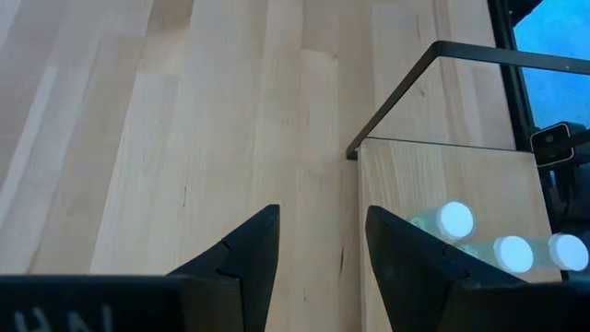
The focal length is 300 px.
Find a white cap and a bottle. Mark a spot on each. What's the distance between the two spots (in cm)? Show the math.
White cap: pixel (568, 252), depth ≈ 22.8 cm
Bottle: pixel (445, 221), depth ≈ 22.2 cm
Offset across the image ≈ 10.1 cm
Depth offset = 22.8 − 22.2 = 0.6 cm
Total distance = √(offset across the image² + depth offset²) = √(10.1² + 0.6²) = 10.1 cm
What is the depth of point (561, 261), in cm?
22.6
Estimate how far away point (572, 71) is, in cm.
18.4
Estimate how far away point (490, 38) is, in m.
0.431
